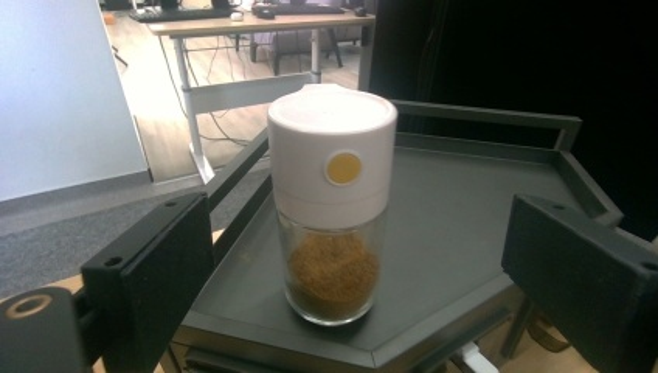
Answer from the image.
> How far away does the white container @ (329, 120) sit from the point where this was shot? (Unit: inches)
5.6 inches.
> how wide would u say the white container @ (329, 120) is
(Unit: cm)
5.2 centimeters.
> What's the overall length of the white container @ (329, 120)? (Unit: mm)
134 millimeters.
